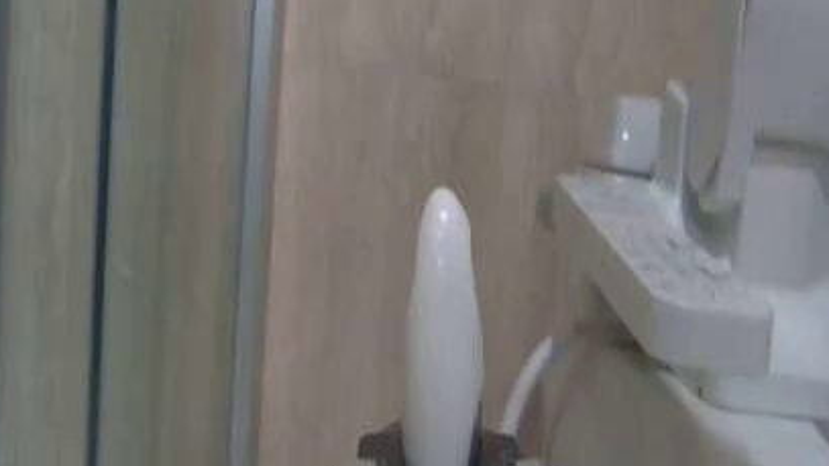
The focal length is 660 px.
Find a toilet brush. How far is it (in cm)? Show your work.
Pixel: (440, 340)
Edges: (407, 358), (482, 360)
Span in pixels = sqrt((482 - 407)**2 + (360 - 358)**2) = 75 px
Physical span ~ 2.1 cm
Distance = focal length * physical span / span in pixels = 660 * 2.1 / 75 = 18.5 cm
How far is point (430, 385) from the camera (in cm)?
18.4
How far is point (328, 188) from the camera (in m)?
0.84
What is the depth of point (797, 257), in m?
0.50
